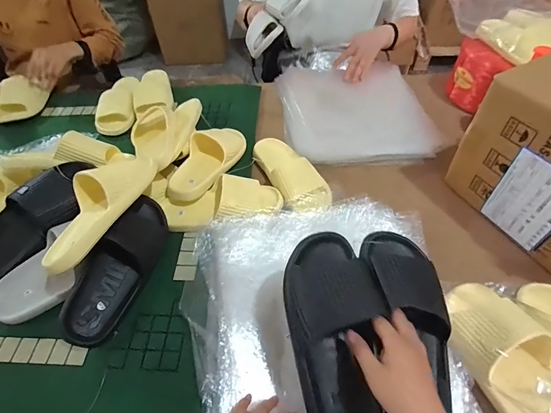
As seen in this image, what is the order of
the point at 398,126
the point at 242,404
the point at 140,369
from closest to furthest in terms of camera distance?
the point at 242,404 → the point at 140,369 → the point at 398,126

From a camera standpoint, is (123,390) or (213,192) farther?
(213,192)

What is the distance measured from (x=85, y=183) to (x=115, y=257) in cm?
13.2

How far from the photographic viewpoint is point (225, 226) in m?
0.590

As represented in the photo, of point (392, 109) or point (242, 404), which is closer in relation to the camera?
point (242, 404)

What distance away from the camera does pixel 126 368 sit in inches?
18.89

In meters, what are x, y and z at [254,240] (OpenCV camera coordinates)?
(-0.038, 0.062, 0.579)

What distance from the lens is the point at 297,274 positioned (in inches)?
16.67

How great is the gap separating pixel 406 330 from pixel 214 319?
0.930 feet

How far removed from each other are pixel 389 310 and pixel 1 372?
1.909ft

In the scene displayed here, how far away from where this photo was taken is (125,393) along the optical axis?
458 millimetres

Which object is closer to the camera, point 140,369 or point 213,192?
point 140,369

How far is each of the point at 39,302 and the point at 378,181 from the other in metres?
0.686

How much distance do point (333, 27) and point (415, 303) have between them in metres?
0.924

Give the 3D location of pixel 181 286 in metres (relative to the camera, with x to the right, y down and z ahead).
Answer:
(-0.162, 0.139, 0.560)

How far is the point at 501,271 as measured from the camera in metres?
0.579

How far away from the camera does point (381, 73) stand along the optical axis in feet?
3.126

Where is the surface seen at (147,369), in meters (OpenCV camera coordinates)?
(-0.193, 0.248, 0.479)

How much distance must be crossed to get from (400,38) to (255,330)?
981mm

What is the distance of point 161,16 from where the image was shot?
6.469ft

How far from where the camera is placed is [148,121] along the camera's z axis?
731 millimetres

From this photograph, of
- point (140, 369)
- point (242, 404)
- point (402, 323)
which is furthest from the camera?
point (140, 369)

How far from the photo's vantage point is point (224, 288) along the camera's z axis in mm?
531
